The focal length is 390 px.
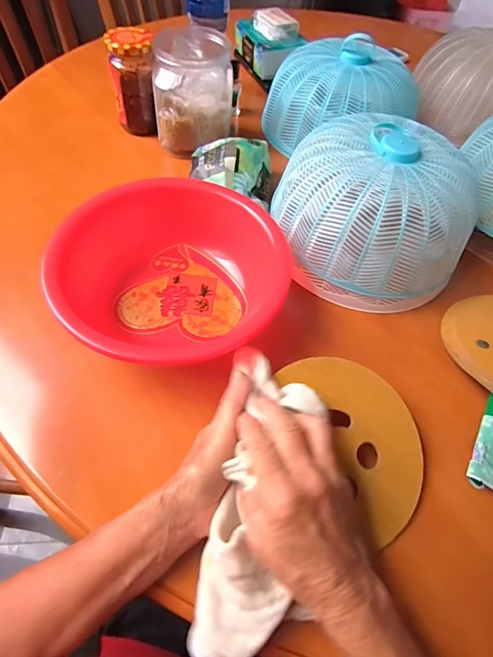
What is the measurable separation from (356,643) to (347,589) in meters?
0.026

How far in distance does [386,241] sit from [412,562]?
288 mm

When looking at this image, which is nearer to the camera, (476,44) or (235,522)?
(235,522)

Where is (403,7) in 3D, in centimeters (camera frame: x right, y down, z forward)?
(82.1, -167.6, 205.4)

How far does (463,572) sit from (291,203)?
1.263ft

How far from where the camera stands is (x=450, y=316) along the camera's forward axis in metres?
0.449

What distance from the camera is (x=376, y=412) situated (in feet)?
1.158

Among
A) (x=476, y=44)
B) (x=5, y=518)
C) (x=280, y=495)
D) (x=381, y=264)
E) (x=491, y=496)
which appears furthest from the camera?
(x=5, y=518)

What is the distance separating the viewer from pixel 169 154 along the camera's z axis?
595mm

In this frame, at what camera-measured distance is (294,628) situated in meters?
0.298

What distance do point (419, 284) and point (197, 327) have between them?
0.818 feet

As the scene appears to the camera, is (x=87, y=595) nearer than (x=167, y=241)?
Yes

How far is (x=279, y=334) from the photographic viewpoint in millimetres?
431

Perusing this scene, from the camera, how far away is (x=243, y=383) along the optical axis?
0.323m

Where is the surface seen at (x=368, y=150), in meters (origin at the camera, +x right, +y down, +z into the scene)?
(0.132, -0.192, 0.425)

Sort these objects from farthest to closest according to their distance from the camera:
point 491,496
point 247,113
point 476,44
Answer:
point 247,113
point 476,44
point 491,496

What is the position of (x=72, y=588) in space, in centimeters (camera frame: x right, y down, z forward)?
(-11.7, 17.5, 26.5)

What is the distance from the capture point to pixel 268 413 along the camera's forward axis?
0.992ft

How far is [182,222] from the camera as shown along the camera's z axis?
0.429 meters

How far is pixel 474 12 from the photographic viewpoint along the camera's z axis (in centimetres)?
207.5

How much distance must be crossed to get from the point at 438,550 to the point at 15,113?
0.770 m

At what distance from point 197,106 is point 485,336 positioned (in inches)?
18.24
